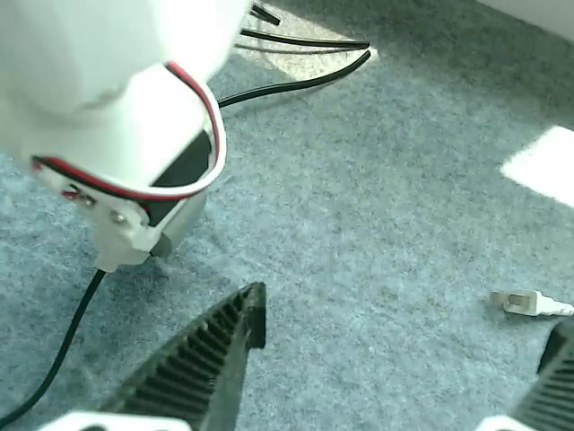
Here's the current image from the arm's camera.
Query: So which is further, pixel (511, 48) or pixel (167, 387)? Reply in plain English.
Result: Pixel (511, 48) is the more distant one.
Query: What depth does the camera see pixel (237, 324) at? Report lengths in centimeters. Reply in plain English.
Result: Its depth is about 10.6 centimetres.
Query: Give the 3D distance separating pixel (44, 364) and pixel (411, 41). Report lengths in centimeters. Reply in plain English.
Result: ~32.2 centimetres
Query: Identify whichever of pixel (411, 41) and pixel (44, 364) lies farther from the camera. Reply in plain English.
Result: Pixel (411, 41) is further.
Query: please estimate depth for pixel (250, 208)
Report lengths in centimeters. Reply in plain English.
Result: I'd estimate 24.3 centimetres.
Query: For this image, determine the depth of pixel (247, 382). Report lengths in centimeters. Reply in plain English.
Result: Roughly 20.7 centimetres from the viewpoint.
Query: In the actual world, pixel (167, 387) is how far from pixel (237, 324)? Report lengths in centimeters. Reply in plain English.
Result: I get 2.6 centimetres.
